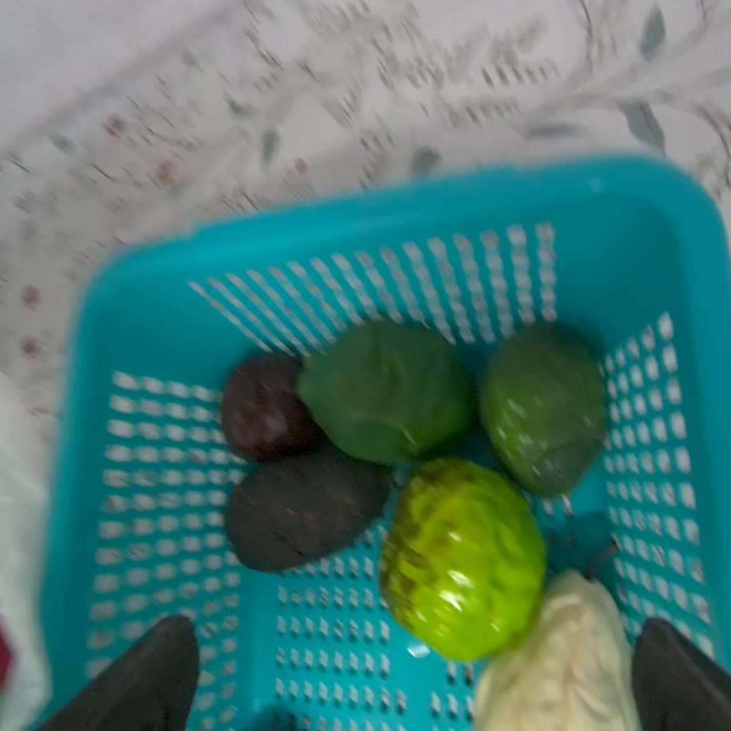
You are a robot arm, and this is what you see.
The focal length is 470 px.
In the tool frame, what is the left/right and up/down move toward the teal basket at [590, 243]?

right: 6.6 centimetres, up: 5.3 centimetres

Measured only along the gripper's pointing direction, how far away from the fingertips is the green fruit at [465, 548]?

~7.3 centimetres

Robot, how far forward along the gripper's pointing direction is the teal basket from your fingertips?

~12.1 centimetres

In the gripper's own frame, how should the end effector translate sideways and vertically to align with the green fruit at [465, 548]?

right: 1.8 centimetres, down: 4.5 centimetres

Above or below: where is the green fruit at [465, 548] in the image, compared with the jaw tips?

above

